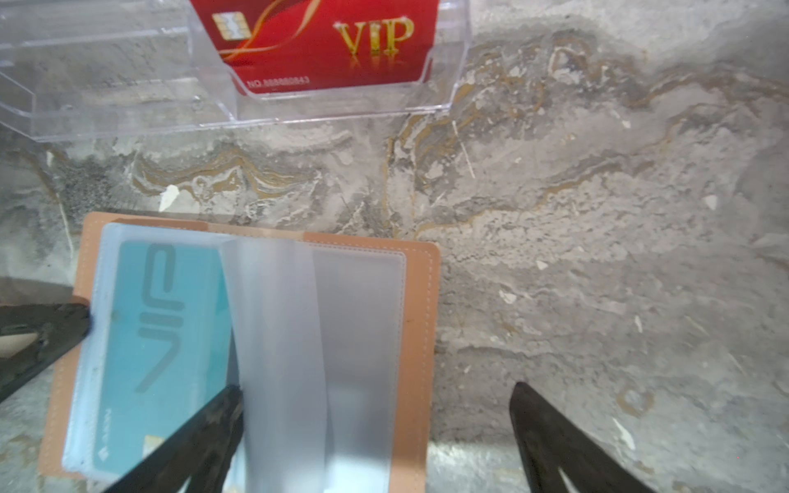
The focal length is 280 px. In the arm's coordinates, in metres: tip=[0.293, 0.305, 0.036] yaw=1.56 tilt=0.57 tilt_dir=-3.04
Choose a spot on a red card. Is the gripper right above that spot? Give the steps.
Red card: at (325, 42)
Going straight down, the gripper lands at: (374, 388)
Gap right in the image ≈ -0.018 m
Gap up in the image ≈ 0.126 m
Image right, in the arm's axes = (cos(yaw), sin(yaw)) = (cos(1.56), sin(1.56)) = (0.011, 1.000)
Image up, in the arm's axes = (-sin(yaw), cos(yaw)) = (-1.000, 0.011)
Move = gap right × image right + gap up × image up = -0.018 × (0.011, 1.000) + 0.126 × (-1.000, 0.011) = (-0.126, -0.017) m
Target = tip + move = (0.293, 0.305) + (-0.126, -0.017) = (0.167, 0.288) m
Distance to move = √((-0.126)² + (-0.017)²) = 0.127 m
Lined up (within 0.02 m)? 0.127 ≥ 0.02, so no
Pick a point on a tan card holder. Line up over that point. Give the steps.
Tan card holder: at (420, 325)
Going straight down, the gripper lands at: (374, 388)
Gap right in the image ≈ 0.017 m
Gap up in the image ≈ 0.022 m
Image right, in the arm's axes = (cos(yaw), sin(yaw)) = (cos(1.56), sin(1.56)) = (0.011, 1.000)
Image up, in the arm's axes = (-sin(yaw), cos(yaw)) = (-1.000, 0.011)
Move = gap right × image right + gap up × image up = 0.017 × (0.011, 1.000) + 0.022 × (-1.000, 0.011) = (-0.022, 0.017) m
Target = tip + move = (0.293, 0.305) + (-0.022, 0.017) = (0.271, 0.322) m
Distance to move = √((-0.022)² + 0.017²) = 0.028 m
Already lined up (within 0.02 m)? 0.028 ≥ 0.02, so no
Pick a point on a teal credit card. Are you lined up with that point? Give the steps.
Teal credit card: at (167, 333)
Going straight down, the gripper lands at: (374, 388)
Gap right in the image ≈ -0.084 m
Gap up in the image ≈ 0.018 m
Image right, in the arm's axes = (cos(yaw), sin(yaw)) = (cos(1.56), sin(1.56)) = (0.011, 1.000)
Image up, in the arm's axes = (-sin(yaw), cos(yaw)) = (-1.000, 0.011)
Move = gap right × image right + gap up × image up = -0.084 × (0.011, 1.000) + 0.018 × (-1.000, 0.011) = (-0.019, -0.084) m
Target = tip + move = (0.293, 0.305) + (-0.019, -0.084) = (0.274, 0.221) m
Distance to move = √((-0.019)² + (-0.084)²) = 0.086 m
Lined up (within 0.02 m)? 0.086 ≥ 0.02, so no
